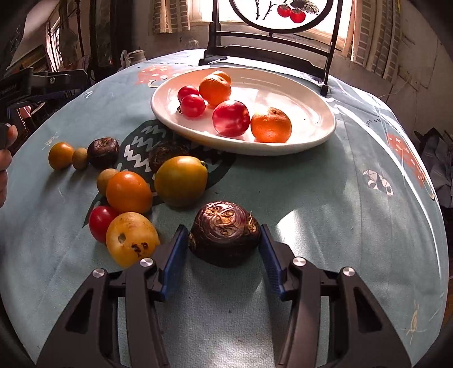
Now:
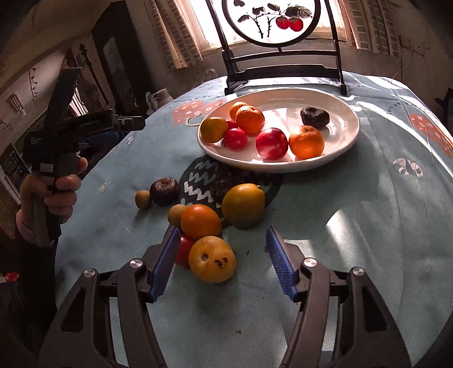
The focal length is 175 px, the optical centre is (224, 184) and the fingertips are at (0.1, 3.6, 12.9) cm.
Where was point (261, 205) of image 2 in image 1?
[201, 185]
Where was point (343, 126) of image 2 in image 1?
[315, 122]
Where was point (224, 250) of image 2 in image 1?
[145, 233]
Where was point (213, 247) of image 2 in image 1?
[132, 227]
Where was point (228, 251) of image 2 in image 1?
[151, 235]
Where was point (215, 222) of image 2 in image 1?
[144, 195]
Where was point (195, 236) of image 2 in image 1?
[119, 210]
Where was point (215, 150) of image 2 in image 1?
[168, 114]
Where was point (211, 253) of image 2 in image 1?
[129, 234]
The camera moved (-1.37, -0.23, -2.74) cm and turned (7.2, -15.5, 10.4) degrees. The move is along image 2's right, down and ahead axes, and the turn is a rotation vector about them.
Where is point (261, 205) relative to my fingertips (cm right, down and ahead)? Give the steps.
Same point in image 1: (201, 185)
Lens distortion: too large to triangulate
Depth ≈ 15.4 cm
Right of the camera = (x − centre x) × depth / focal length = (261 − 224) × 15.4 / 175 = 3.3 cm
Down from the camera = (y − centre y) × depth / focal length = (205 − 184) × 15.4 / 175 = 1.8 cm
From the fingertips = (right, down, depth) − fingertips = (3.3, 1.8, 15.4) − (0.1, 3.6, 12.9) = (3.2, -1.8, 2.5) cm
Between the fingers? no
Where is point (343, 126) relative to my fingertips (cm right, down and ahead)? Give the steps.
Same point in image 1: (315, 122)
Lens distortion: too large to triangulate
Depth ≈ 21.2 cm
Right of the camera ≈ 18.2 cm
Down from the camera ≈ -9.0 cm
From the fingertips = (right, down, depth) − fingertips = (18.2, -9.0, 21.2) − (0.1, 3.6, 12.9) = (18.1, -12.6, 8.3) cm
Between the fingers? no
